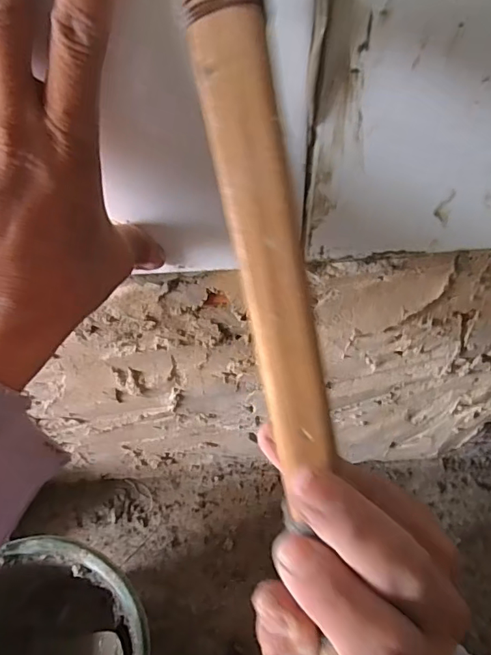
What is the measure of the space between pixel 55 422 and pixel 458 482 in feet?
2.018

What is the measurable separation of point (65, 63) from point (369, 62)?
0.124m

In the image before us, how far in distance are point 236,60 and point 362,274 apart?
23.8 centimetres

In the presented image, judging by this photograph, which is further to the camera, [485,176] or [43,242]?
[485,176]

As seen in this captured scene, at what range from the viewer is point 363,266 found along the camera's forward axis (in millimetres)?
368

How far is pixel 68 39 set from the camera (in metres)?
0.204

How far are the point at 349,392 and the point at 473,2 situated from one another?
0.376 m

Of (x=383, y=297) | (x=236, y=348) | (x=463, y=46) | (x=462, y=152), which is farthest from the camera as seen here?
(x=236, y=348)

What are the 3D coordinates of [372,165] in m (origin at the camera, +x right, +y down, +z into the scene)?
(0.068, -0.080, 0.276)

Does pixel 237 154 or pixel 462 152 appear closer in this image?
pixel 237 154

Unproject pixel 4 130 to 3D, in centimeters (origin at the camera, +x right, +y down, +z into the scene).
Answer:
(-9.2, -7.2, 21.1)

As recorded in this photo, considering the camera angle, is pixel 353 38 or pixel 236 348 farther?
pixel 236 348

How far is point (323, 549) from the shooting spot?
0.482 ft

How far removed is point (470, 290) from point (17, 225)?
31.7cm

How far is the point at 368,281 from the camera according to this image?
1.254 ft

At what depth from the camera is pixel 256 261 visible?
0.156 m

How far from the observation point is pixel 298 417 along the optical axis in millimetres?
156

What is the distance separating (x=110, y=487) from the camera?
0.783 m

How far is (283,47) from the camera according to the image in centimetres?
22.7

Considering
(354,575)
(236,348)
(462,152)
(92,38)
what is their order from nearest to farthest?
(354,575), (92,38), (462,152), (236,348)

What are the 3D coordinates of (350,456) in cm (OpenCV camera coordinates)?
(16.3, 20.6, 73.7)

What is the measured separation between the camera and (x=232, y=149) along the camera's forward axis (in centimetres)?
15.7

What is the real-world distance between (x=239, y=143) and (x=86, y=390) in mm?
398
